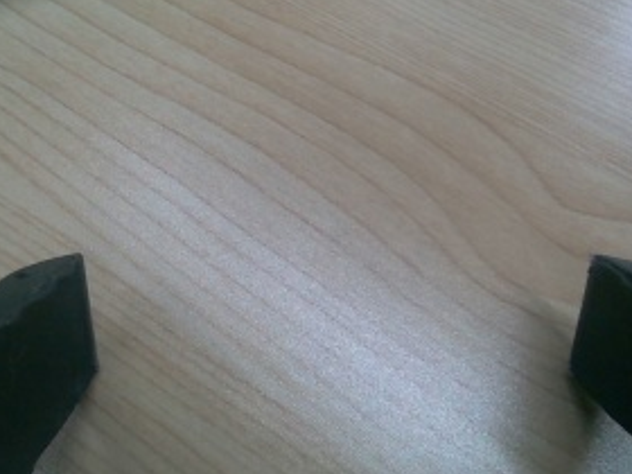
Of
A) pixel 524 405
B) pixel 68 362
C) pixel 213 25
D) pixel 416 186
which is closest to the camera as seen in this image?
pixel 68 362

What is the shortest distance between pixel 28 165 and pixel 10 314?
6.6 centimetres

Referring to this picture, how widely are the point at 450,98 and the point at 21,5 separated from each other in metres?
0.125

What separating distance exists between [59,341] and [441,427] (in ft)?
0.223

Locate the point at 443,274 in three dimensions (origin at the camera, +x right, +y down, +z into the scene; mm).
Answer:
(27, 8, 106)

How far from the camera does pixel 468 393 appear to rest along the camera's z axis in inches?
3.74

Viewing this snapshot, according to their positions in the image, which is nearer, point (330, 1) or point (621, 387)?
point (621, 387)

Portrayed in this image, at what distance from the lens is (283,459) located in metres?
0.088

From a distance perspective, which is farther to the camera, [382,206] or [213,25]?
[213,25]

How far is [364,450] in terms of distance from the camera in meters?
0.090

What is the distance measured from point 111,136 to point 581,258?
11.2 centimetres

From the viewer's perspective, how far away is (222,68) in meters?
0.130

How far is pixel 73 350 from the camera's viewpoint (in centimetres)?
7.5

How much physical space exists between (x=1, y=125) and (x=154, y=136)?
3.9cm

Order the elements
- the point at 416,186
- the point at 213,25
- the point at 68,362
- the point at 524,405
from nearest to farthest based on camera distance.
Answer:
the point at 68,362, the point at 524,405, the point at 416,186, the point at 213,25

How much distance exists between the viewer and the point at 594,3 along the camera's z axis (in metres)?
0.148

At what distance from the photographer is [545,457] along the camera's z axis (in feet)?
0.297

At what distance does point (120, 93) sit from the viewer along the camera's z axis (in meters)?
0.125

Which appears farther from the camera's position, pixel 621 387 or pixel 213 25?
pixel 213 25

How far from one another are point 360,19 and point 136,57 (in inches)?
2.49

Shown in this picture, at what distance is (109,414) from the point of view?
9.0cm

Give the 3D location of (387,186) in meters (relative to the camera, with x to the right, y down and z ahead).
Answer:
(0.016, -0.012, 0.116)

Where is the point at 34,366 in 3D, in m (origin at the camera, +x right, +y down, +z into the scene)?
(-0.039, 0.018, 0.065)
